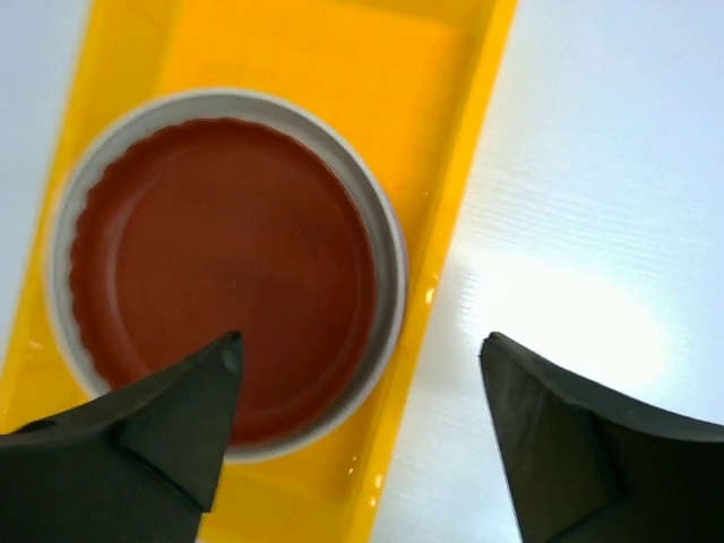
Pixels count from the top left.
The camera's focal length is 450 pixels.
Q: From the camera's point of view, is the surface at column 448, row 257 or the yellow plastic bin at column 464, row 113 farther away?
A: The surface at column 448, row 257.
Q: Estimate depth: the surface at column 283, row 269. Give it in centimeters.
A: 25 centimeters.
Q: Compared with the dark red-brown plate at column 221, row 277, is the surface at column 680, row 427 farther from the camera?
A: No.
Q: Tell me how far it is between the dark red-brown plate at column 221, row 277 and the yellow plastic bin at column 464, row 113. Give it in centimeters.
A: 16 centimeters.
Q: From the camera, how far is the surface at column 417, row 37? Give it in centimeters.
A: 30 centimeters.
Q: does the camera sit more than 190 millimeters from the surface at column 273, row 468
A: Yes.
